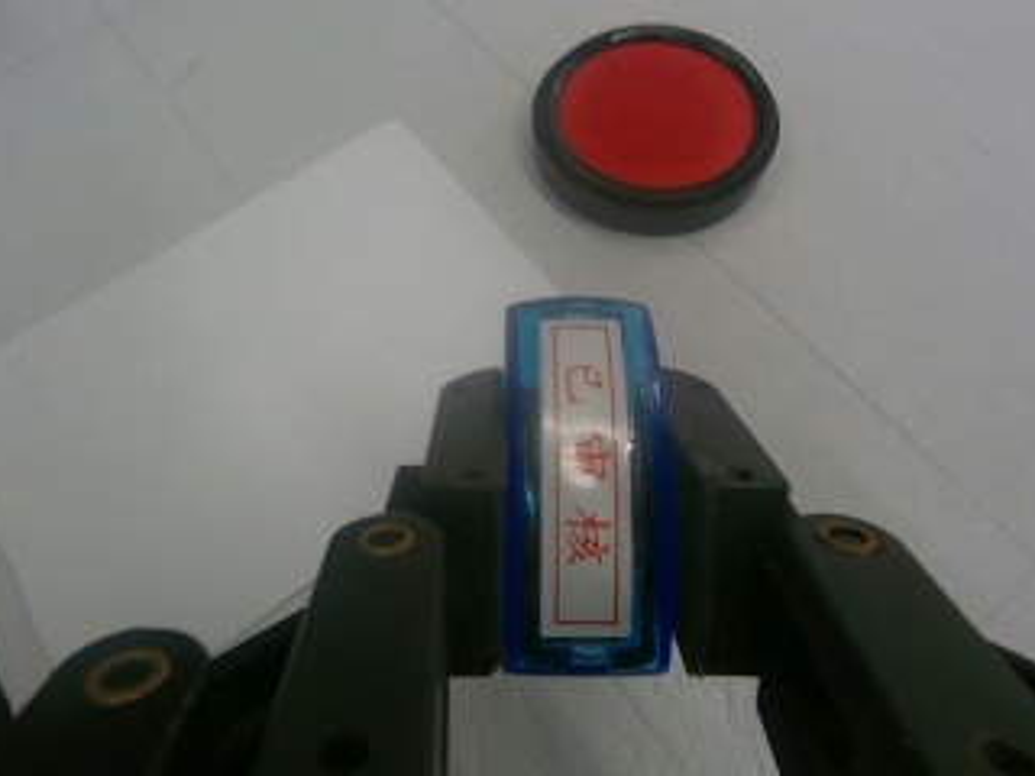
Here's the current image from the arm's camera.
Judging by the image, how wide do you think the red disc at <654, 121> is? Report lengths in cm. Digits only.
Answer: 5.5
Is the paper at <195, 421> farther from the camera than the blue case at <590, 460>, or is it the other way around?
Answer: paper
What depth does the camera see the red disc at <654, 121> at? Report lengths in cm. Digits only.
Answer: 19.8
